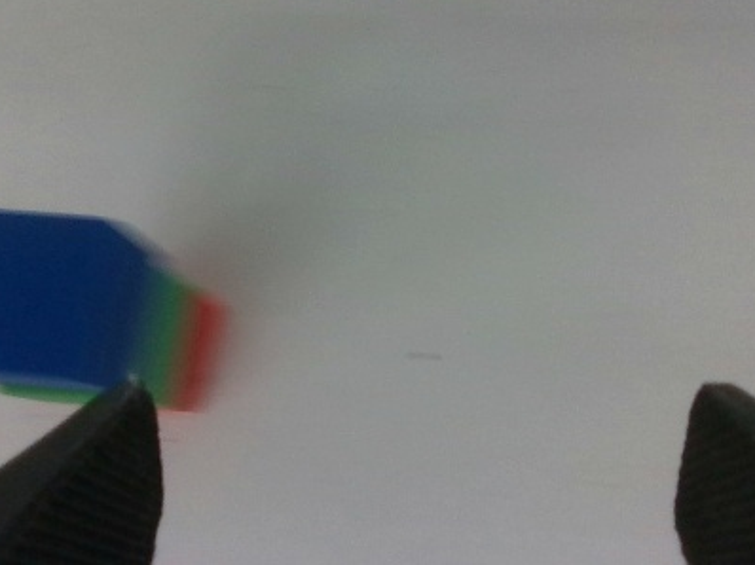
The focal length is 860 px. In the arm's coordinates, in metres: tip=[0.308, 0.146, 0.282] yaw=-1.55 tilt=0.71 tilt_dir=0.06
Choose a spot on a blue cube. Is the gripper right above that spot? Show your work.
Blue cube: at (29, 300)
Spot straight below the gripper: (409, 519)
Error right in the picture ≈ -0.115 m
Error up in the picture ≈ 0.059 m
Picture right, in the arm's axes = (cos(yaw), sin(yaw)) = (cos(-1.55), sin(-1.55)) = (0.021, -1.000)
Picture up, in the arm's axes = (-sin(yaw), cos(yaw)) = (1.000, 0.021)
Move = error right × picture right + error up × picture up = -0.115 × (0.021, -1.000) + 0.059 × (1.000, 0.021) = (0.057, 0.116) m
Goal = tip + move = (0.308, 0.146) + (0.057, 0.116) = (0.365, 0.262) m
Distance to move = √(0.057² + 0.116²) = 0.129 m
Lined up (within 0.02 m)? 0.129 ≥ 0.02, so no
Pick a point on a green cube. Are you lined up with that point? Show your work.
Green cube: at (167, 334)
Spot straight below the gripper: (409, 519)
Error right in the picture ≈ -0.093 m
Error up in the picture ≈ 0.066 m
Picture right, in the arm's axes = (cos(yaw), sin(yaw)) = (cos(-1.55), sin(-1.55)) = (0.021, -1.000)
Picture up, in the arm's axes = (-sin(yaw), cos(yaw)) = (1.000, 0.021)
Move = error right × picture right + error up × picture up = -0.093 × (0.021, -1.000) + 0.066 × (1.000, 0.021) = (0.064, 0.094) m
Goal = tip + move = (0.308, 0.146) + (0.064, 0.094) = (0.372, 0.240) m
Distance to move = √(0.064² + 0.094²) = 0.114 m
Lined up (within 0.02 m)? 0.114 ≥ 0.02, so no
